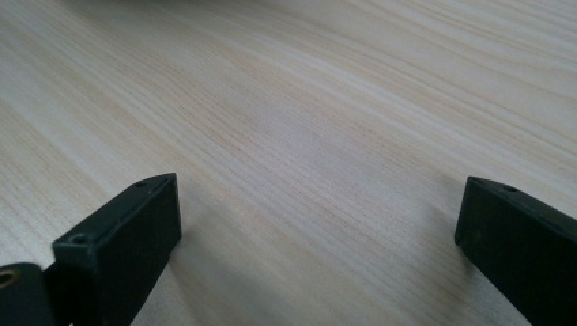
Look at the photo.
Range to pixel <183, 86>? -> 13.2 cm
Between pixel <320, 256> and the table near <306, 102>, which is nearer the lens? -> Pixel <320, 256>
Depth comparison between pixel <351, 203> and pixel <163, 35>: which is farther? -> Pixel <163, 35>
